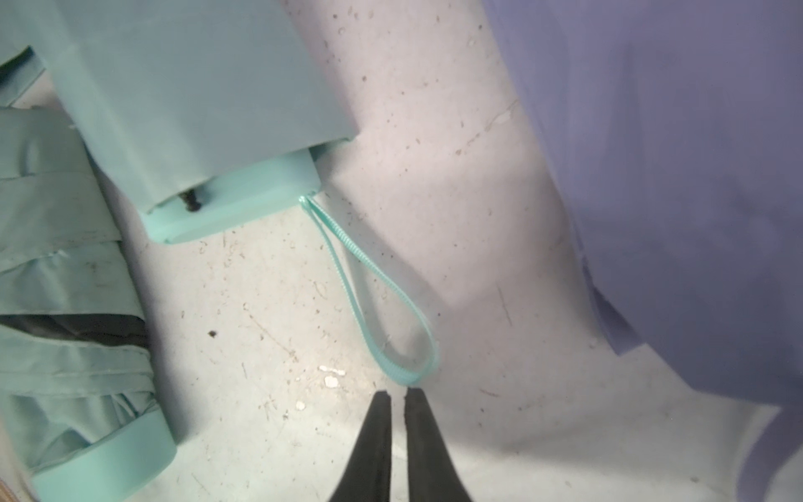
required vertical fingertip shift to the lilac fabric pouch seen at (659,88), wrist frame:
89 millimetres up
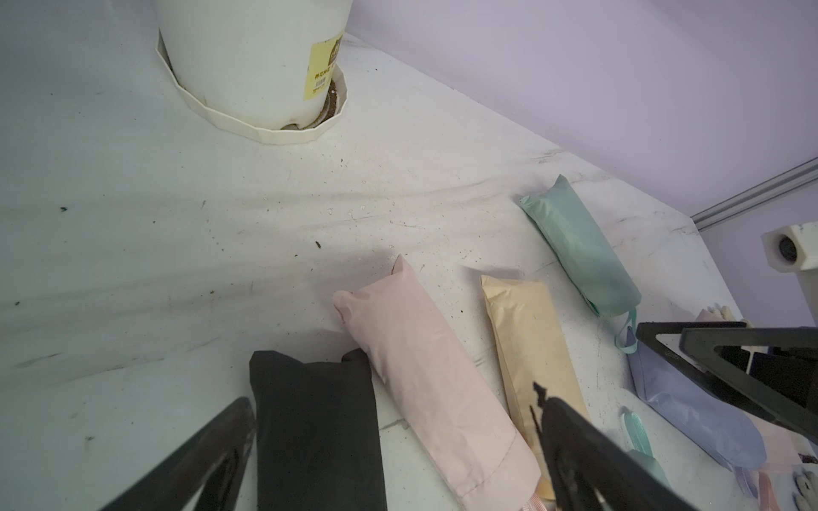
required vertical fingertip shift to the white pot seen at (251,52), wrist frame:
113 millimetres up
